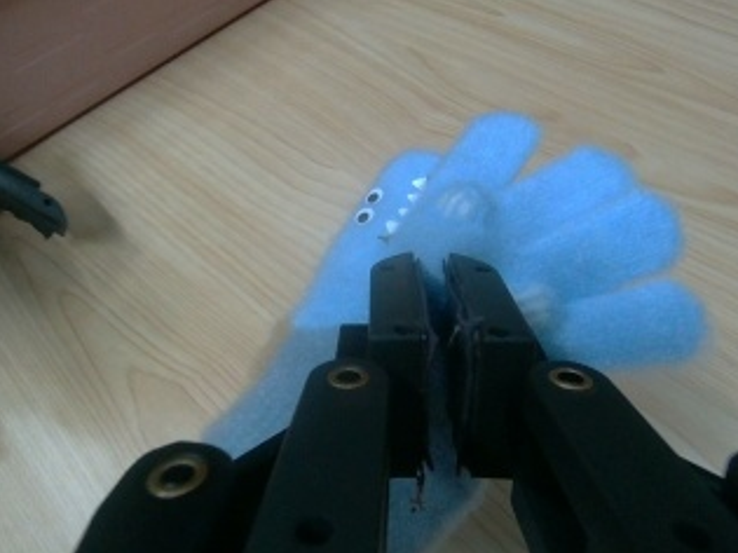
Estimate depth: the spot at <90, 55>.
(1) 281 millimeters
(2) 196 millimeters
1
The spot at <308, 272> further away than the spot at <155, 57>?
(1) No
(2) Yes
1
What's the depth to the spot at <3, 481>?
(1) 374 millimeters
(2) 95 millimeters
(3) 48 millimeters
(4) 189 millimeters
4
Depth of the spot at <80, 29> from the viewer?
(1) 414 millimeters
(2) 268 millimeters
2
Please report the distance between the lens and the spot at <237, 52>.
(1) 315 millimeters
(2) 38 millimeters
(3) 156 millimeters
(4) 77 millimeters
1
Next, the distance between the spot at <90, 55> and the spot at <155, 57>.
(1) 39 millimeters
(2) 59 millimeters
1
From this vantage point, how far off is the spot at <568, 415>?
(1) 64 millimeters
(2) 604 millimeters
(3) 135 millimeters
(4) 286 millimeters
1
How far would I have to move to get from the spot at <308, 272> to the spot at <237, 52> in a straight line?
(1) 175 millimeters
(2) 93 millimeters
1
